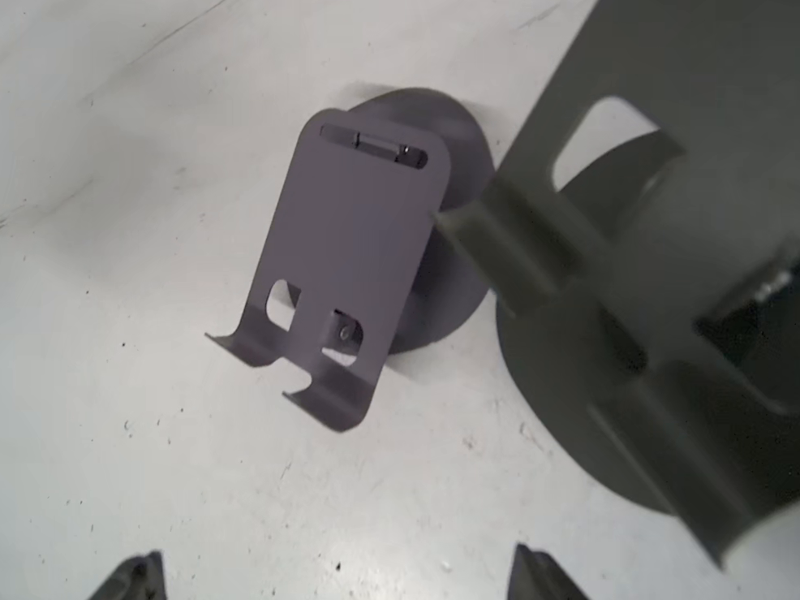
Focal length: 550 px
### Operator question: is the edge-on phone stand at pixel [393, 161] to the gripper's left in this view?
no

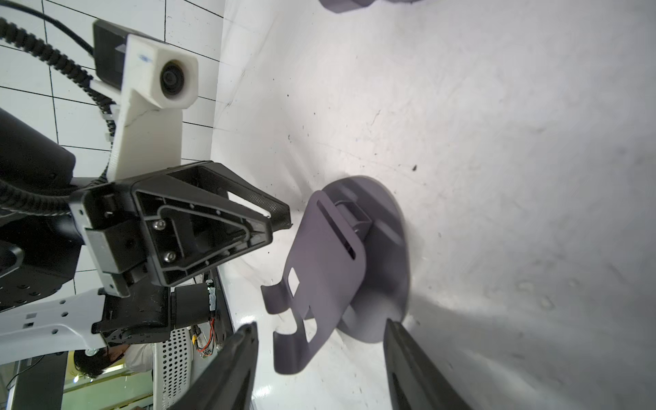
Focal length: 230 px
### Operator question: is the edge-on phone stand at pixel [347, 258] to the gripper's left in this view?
no

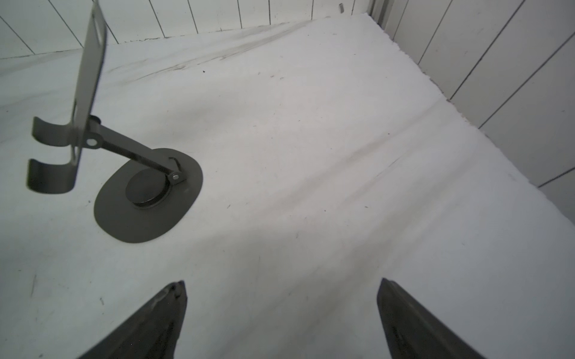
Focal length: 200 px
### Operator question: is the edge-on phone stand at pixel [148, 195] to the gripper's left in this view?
yes

